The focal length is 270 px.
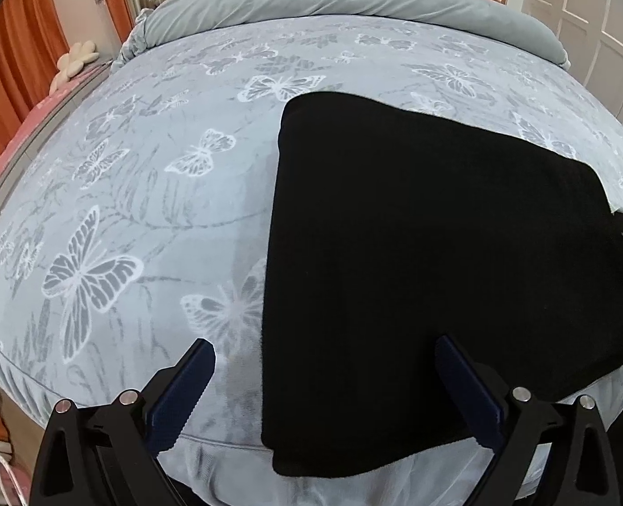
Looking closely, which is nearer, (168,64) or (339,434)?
(339,434)

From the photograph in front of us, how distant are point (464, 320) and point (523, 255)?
5.8 cm

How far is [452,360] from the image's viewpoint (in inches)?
3.43

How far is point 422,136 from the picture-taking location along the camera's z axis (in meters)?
0.156

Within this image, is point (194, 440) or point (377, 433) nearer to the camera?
point (377, 433)

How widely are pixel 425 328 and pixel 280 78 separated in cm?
37.7

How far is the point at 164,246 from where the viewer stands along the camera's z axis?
19.5cm

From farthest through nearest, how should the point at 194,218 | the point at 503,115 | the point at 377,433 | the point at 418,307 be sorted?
the point at 503,115 → the point at 194,218 → the point at 418,307 → the point at 377,433

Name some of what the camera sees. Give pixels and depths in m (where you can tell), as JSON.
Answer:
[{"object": "rolled grey duvet", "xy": [346, 9]}, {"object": "pale blue butterfly bedspread", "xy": [145, 191], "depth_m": 0.233}, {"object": "black pants", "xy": [435, 259], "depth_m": 0.122}]

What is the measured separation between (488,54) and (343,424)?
2.582 ft

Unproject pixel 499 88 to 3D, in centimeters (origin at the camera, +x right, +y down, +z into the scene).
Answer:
(31.4, -28.2, 32.0)

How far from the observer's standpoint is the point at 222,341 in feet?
0.505

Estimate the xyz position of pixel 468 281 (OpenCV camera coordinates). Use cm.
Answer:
(7.5, 1.3, 11.6)

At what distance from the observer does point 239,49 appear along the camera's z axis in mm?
461

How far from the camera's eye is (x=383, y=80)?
31.5cm

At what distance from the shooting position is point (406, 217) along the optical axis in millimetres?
131

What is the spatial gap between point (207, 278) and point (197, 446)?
0.109m

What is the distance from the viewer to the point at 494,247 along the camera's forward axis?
122 mm
